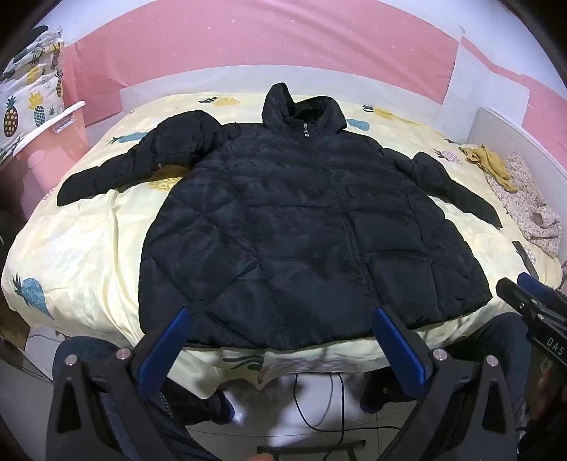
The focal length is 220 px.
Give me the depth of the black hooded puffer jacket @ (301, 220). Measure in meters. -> About 0.278 m.
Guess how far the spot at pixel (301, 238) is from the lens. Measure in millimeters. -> About 255 mm.
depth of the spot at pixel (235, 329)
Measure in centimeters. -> About 18.3 cm.
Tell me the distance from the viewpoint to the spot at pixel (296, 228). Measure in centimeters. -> About 26.7 cm.
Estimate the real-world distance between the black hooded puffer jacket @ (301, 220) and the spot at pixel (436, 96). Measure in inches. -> About 48.1 in.
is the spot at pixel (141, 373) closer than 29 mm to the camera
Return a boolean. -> False
